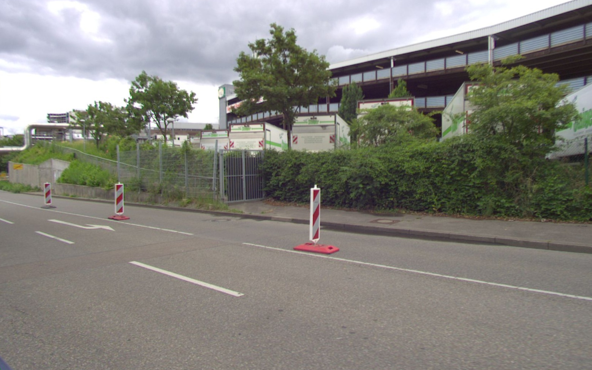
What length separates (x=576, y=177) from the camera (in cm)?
1155

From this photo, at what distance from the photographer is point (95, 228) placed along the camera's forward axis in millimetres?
10452

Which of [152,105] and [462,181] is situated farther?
[152,105]

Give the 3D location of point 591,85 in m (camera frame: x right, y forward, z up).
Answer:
(9.70, 12.46, 3.19)

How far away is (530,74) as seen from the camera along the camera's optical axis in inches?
433

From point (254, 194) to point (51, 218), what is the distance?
774 centimetres

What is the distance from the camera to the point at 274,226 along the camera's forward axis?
1065 cm

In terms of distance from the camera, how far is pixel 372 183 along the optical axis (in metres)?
13.2

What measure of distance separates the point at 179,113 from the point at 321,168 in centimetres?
1943

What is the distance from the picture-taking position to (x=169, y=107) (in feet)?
94.5

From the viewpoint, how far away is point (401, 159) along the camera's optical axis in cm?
1283

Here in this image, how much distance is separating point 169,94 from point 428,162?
22064 mm

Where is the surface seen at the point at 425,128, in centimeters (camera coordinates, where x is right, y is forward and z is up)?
(486, 1425, 206)

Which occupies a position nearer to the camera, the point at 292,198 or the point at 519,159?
the point at 519,159

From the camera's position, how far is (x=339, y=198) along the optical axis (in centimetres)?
1460

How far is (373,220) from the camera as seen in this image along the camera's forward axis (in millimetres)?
11046

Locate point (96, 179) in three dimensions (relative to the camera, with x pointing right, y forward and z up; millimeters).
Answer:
(-13594, 25668, 337)

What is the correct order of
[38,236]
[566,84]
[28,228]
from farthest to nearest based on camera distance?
[566,84]
[28,228]
[38,236]

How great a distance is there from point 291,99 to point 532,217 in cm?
970

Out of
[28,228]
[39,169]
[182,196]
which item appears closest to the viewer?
[28,228]

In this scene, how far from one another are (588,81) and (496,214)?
19.4ft

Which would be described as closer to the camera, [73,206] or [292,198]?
[292,198]

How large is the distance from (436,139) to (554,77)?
13.4 feet
